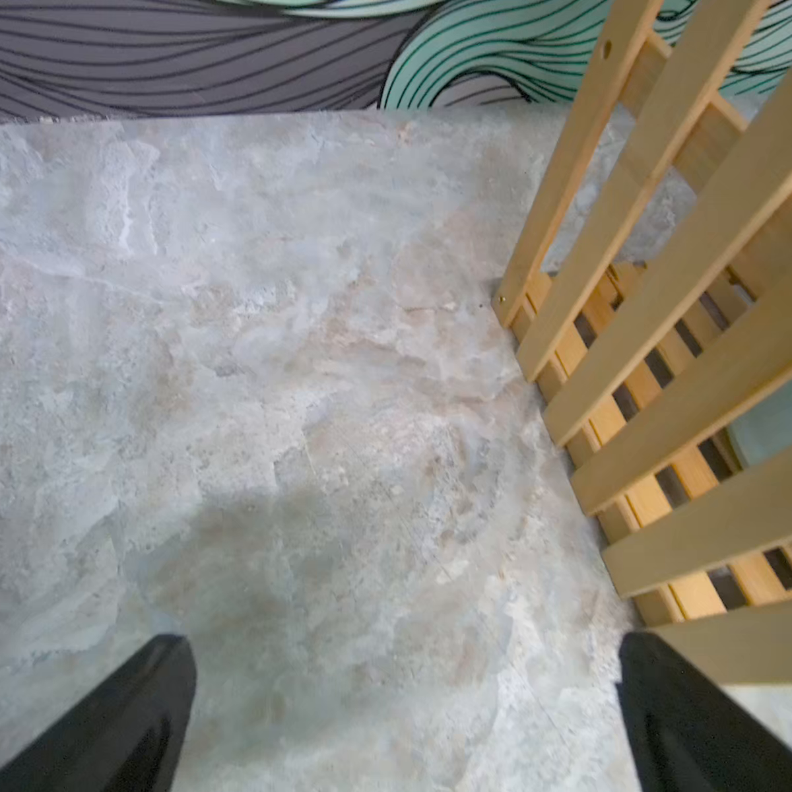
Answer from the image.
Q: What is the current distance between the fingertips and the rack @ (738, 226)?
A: 13.6 cm.
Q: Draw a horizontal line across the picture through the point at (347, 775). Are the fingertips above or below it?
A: Above.
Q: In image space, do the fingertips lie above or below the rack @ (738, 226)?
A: Below.
